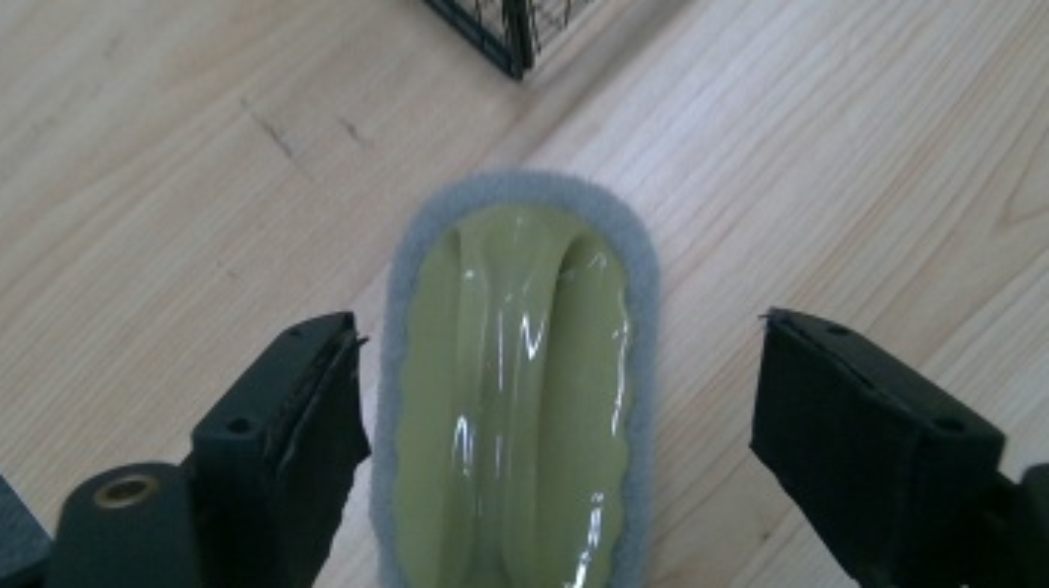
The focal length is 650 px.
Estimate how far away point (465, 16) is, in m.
0.211
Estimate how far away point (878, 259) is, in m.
0.193
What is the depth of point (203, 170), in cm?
22.5
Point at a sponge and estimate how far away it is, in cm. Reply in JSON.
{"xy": [518, 340], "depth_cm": 15.6}
